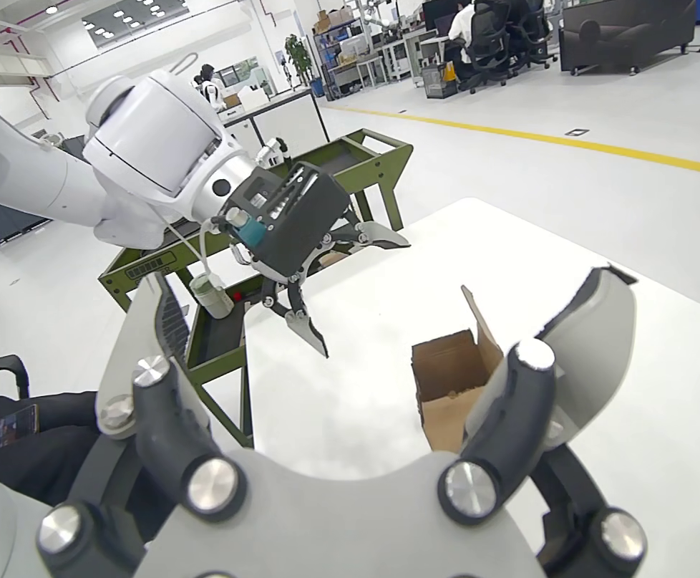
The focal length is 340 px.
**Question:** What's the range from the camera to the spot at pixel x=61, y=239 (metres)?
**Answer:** 4.32

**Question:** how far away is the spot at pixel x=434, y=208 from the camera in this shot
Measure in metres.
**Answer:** 2.20

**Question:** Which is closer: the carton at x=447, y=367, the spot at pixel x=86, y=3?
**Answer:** carton at x=447, y=367

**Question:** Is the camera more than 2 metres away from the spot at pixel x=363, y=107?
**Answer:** Yes.

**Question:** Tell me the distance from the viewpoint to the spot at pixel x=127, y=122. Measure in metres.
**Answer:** 0.26

